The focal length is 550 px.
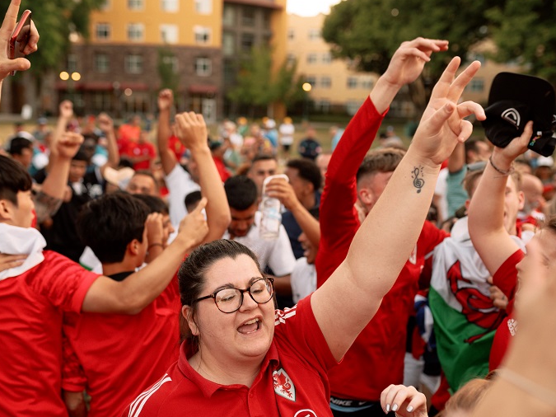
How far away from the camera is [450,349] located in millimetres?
3039

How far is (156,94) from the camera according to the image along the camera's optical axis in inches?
1896

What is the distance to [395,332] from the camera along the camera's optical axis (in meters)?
2.82

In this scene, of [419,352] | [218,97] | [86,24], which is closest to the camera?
[419,352]

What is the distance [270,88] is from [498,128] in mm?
48871

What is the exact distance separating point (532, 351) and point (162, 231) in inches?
90.0

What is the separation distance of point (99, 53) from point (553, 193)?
49677 millimetres

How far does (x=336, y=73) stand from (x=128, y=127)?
50353mm

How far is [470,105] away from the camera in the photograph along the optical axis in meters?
1.77

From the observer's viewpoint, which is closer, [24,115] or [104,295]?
[104,295]

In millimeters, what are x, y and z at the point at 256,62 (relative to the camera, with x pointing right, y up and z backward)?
(-1934, 13160, -49488)

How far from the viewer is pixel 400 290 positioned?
2.81 metres

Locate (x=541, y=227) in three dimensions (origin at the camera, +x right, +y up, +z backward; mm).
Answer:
(1121, -79, -2370)

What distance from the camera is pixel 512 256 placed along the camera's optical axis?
8.25 feet

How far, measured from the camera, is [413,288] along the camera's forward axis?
2933 millimetres

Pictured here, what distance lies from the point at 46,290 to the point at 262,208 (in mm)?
1784

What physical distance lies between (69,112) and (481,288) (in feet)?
12.1

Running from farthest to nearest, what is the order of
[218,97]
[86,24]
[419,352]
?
[218,97] > [86,24] > [419,352]

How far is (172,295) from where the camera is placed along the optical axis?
9.12 ft

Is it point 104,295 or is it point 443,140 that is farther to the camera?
point 104,295

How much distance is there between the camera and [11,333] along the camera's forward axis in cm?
230

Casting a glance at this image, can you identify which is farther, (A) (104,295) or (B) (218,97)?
(B) (218,97)

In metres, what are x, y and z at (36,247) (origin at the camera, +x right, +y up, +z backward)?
(-1.06, -0.17, -2.38)
